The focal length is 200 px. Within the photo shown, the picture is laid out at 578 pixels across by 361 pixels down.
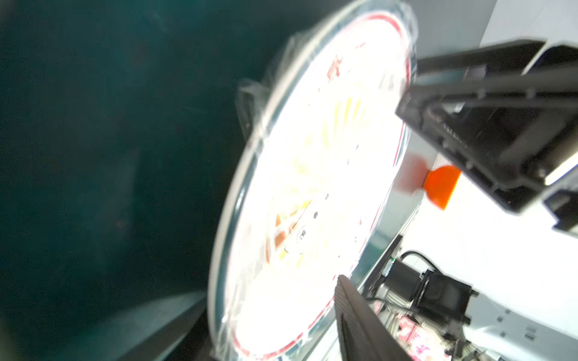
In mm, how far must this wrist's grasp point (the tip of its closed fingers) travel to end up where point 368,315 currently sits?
38

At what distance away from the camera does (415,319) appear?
38.4 cm

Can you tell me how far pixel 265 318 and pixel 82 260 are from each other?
75 mm

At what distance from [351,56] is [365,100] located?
30mm

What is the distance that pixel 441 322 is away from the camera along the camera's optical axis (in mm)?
352

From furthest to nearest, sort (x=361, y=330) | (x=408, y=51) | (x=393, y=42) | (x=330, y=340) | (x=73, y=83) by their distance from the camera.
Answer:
(x=330, y=340) > (x=408, y=51) > (x=393, y=42) > (x=361, y=330) > (x=73, y=83)

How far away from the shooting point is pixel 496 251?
548 mm

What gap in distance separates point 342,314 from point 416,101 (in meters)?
0.127

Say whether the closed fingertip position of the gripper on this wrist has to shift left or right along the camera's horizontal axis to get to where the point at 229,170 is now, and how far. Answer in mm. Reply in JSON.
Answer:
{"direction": "left", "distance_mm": 20}

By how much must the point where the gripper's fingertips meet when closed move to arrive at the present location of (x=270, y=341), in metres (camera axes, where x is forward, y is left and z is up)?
(0.007, 0.009, -0.028)

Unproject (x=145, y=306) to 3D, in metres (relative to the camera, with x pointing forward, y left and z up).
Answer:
(0.065, 0.046, -0.039)

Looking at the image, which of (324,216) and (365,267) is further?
(365,267)

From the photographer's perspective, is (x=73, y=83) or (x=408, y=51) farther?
(x=408, y=51)

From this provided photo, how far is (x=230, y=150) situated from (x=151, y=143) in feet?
0.073

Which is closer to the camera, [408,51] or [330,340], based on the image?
[408,51]

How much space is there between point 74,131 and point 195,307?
0.071 m

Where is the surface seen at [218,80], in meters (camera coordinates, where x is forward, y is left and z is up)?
(0.057, 0.020, 0.025)

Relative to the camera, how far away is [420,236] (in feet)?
2.199

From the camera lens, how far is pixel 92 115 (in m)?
0.042

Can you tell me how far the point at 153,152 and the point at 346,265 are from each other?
17.1 cm

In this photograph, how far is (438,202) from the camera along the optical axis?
492mm

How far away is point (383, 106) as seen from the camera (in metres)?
0.122

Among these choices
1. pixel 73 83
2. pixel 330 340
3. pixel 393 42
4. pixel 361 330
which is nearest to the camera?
pixel 73 83

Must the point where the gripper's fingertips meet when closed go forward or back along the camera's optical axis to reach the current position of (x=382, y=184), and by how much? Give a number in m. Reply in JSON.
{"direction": "forward", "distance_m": 0.080}

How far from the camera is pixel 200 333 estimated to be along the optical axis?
0.205ft

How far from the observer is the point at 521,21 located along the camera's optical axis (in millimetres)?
416

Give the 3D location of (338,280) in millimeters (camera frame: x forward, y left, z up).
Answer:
(91, -23, -44)
